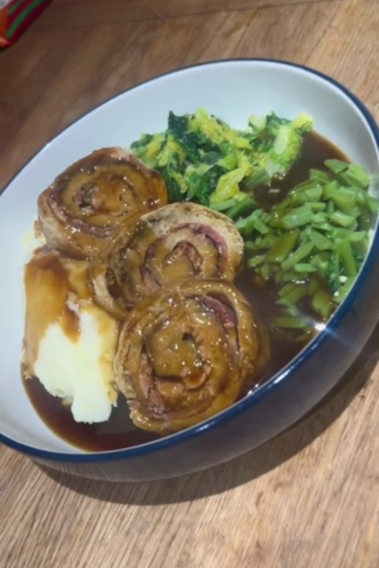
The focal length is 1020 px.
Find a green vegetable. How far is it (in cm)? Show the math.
Position in the image: (221, 155)
Edges: (143, 161), (300, 146)
Size in pixels = √((300 − 143)² + (161 − 146)²) = 158 px
Actual size ≈ 8.8 cm
Distance from the camera = focal length × actual size ÷ size in pixels = 1020 × 8.8 ÷ 158 = 56.8 cm
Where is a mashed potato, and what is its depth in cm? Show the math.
Position in the image: (69, 335)
Edges: (40, 242), (95, 421)
Size in pixels = √((95 − 40)² + (421 − 242)²) = 187 px
Actual size ≈ 9.6 cm
Distance from the camera = focal length × actual size ÷ size in pixels = 1020 × 9.6 ÷ 187 = 52.4 cm
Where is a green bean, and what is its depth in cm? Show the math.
Position in the image: (347, 257)
Edges: (340, 239), (353, 275)
Size in pixels = √((353 − 340)² + (275 − 239)²) = 38 px
Actual size ≈ 1.8 cm
Distance from the camera = focal length × actual size ÷ size in pixels = 1020 × 1.8 ÷ 38 = 48.3 cm
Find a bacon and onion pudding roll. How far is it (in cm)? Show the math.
Position in the image: (188, 353)
Edges: (130, 415), (242, 297)
Size in pixels = √((242 − 130)² + (415 − 297)²) = 163 px
Actual size ≈ 7.5 cm
Distance from the camera = focal length × actual size ÷ size in pixels = 1020 × 7.5 ÷ 163 = 46.9 cm
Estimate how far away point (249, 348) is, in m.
0.458
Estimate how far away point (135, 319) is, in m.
0.479
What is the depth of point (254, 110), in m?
0.594
